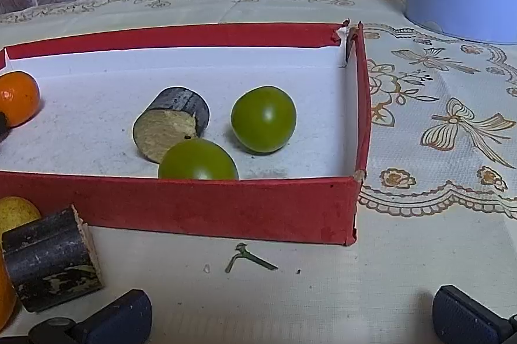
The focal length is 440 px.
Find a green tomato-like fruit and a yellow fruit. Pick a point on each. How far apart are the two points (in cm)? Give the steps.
Green tomato-like fruit: pixel (266, 112), depth ≈ 21.5 cm
Yellow fruit: pixel (10, 213), depth ≈ 16.1 cm
Offset in the image plane ≈ 12.0 cm
Depth offset = 21.5 − 16.1 = 5.4 cm
Distance = √(offset in the image plane² + depth offset²) = √(12.0² + 5.4²) = 13.2 cm
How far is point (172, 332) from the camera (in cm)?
14.5
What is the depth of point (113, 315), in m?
0.10
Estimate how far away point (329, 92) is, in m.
0.28
